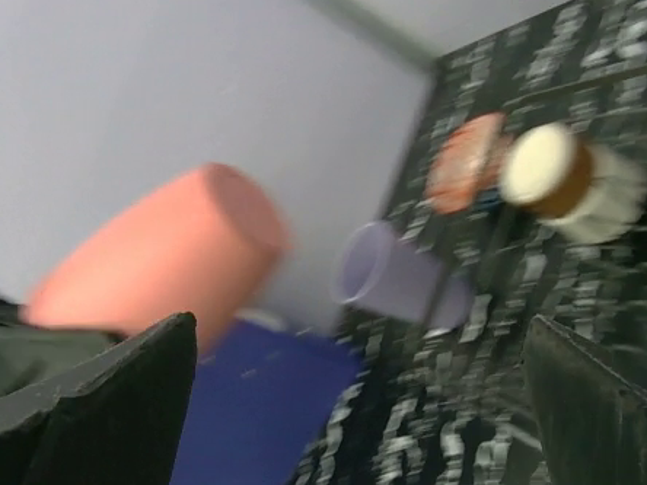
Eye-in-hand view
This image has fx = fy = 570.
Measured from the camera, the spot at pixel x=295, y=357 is 69.6 cm away.
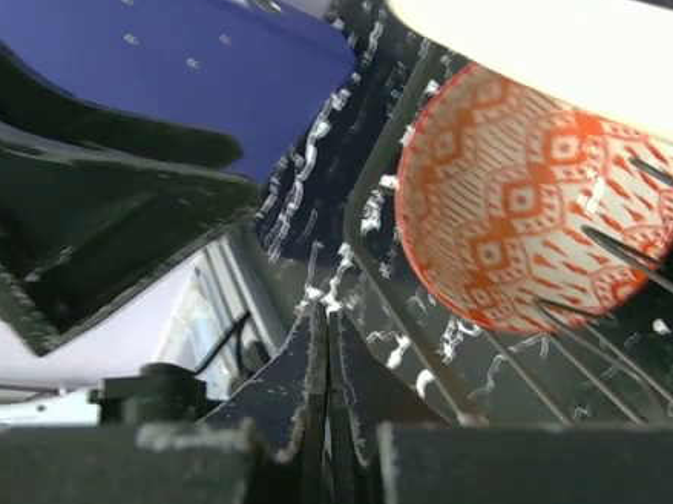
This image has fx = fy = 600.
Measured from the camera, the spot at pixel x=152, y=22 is 46.9 cm away.
